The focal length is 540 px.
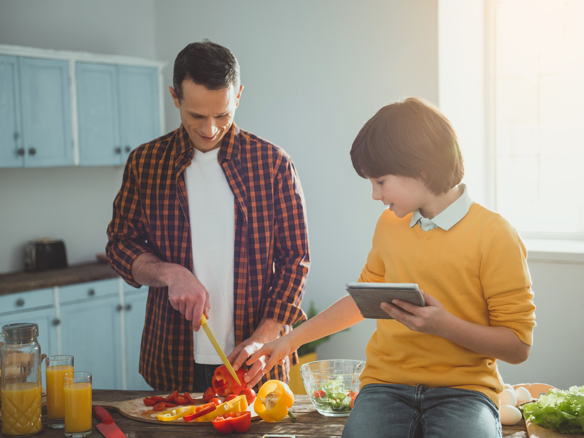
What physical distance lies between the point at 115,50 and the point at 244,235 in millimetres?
3091

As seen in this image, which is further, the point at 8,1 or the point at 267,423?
the point at 8,1

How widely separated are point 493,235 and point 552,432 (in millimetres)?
480

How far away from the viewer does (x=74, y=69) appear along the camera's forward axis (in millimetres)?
3609

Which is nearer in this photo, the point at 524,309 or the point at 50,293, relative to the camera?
the point at 524,309

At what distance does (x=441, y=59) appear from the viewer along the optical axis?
115 inches

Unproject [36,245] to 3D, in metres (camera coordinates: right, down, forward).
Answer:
(-1.73, 0.18, 3.66)

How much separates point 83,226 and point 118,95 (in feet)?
3.36

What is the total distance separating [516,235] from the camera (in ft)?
3.81

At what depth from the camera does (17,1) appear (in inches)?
146

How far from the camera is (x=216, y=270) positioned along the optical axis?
1.75 meters

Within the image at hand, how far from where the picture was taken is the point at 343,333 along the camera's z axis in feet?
11.1

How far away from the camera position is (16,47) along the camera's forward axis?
333cm

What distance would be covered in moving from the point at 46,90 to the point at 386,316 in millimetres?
3143

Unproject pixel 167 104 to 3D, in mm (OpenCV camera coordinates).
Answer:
(-1024, -945, 4448)

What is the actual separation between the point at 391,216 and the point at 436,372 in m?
0.40

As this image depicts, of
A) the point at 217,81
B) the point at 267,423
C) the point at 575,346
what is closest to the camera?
the point at 267,423

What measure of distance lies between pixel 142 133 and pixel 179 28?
946 mm

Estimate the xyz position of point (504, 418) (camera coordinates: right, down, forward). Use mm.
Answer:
(511, 480, 1283)

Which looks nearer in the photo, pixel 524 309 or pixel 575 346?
pixel 524 309

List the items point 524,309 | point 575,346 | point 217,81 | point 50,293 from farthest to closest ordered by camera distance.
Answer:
point 50,293, point 575,346, point 217,81, point 524,309

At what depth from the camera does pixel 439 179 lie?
121 cm

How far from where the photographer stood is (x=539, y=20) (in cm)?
304
